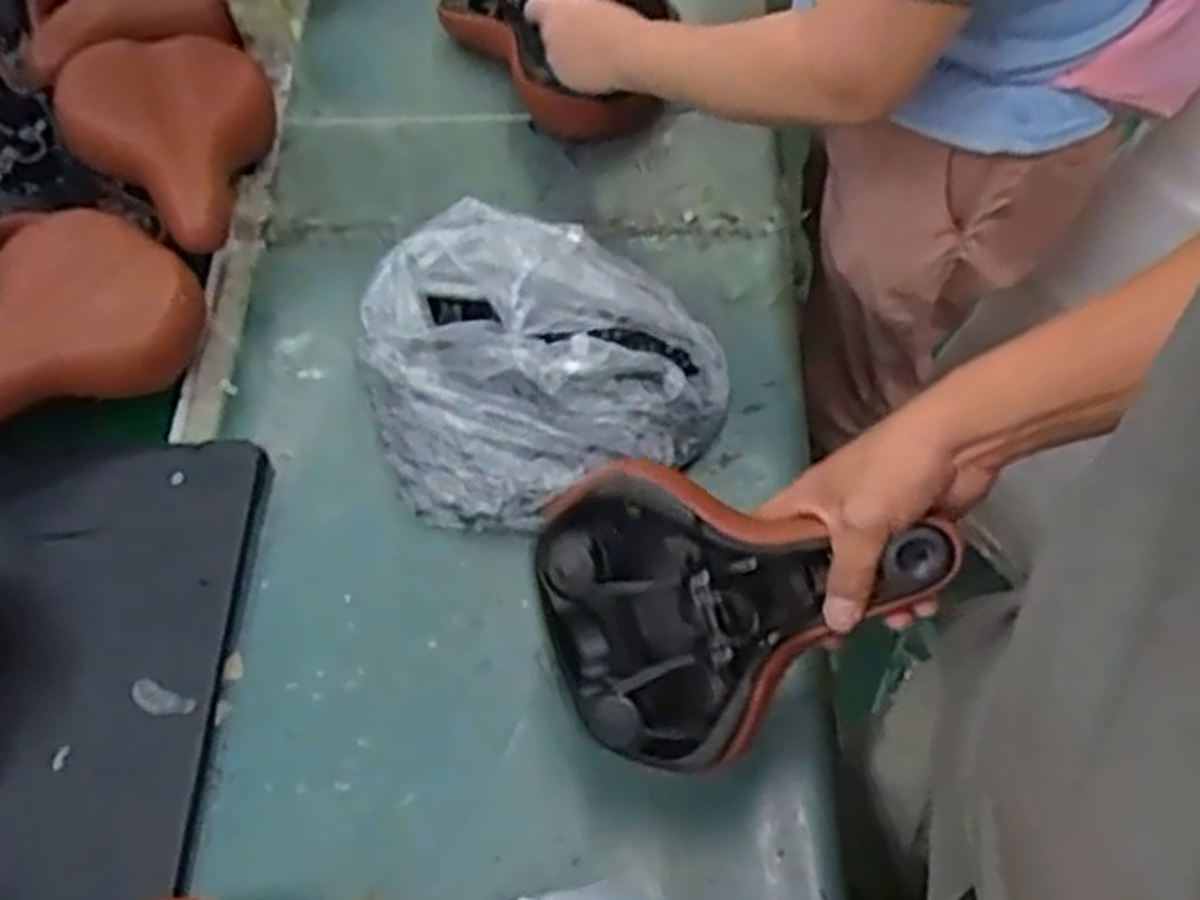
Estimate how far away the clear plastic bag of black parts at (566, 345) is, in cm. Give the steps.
Opposite edges: (360, 364), (728, 366)
True size ≈ 30.5 cm
Size in the image = √((728 − 360)² + (366 − 364)²) = 368 px
Focal length ≈ 1080 px
Depth = focal length × true size / size in the image = 1080 × 30.5 / 368 = 89.5 cm
